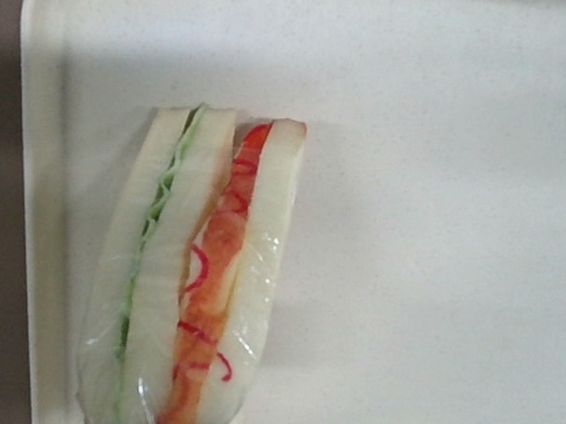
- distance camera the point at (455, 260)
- 21.3 cm
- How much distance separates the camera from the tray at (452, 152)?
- 19.9 cm
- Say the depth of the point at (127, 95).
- 17.7 cm
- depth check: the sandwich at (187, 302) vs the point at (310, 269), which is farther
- the point at (310, 269)
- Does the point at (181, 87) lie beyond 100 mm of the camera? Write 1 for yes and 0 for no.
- 1
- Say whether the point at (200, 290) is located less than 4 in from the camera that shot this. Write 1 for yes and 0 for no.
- 0
